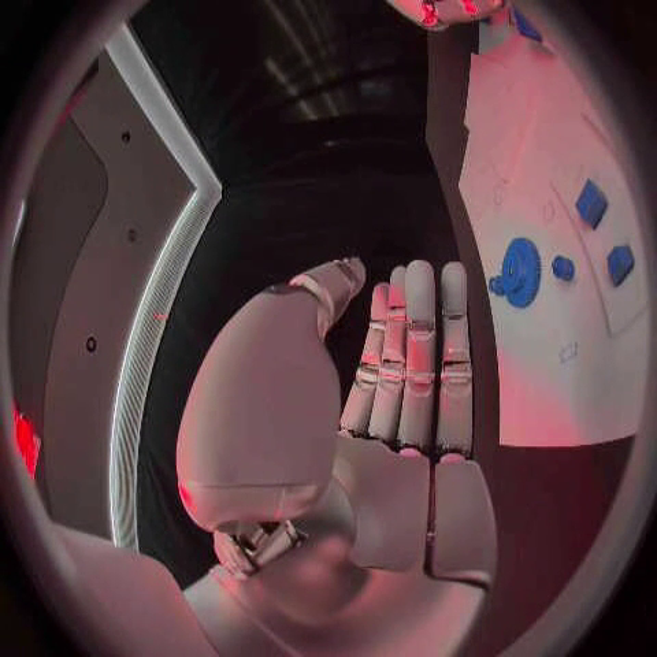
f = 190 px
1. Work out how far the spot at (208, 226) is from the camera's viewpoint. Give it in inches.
Somewhere near 54 in.
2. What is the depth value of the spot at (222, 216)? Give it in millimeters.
It's 1343 mm away.
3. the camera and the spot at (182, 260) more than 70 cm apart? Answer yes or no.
yes
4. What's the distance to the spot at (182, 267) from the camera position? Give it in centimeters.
Looks like 122 cm.
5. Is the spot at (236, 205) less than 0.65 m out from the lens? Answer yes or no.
no
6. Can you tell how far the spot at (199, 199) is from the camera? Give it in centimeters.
129 cm.
